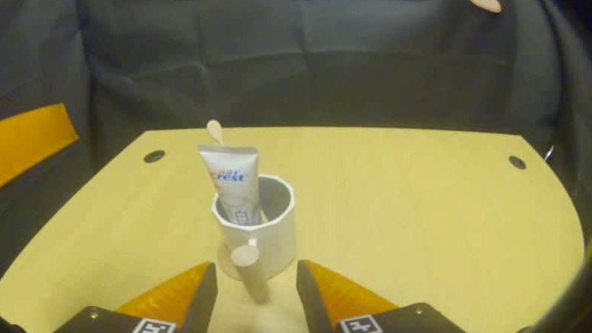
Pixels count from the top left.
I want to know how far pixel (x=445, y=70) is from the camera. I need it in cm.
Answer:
49.5
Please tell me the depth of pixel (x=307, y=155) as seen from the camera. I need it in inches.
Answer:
17.8
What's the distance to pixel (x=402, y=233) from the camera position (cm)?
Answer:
28.4
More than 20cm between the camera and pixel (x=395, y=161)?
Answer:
yep
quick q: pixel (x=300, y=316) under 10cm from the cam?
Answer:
nope
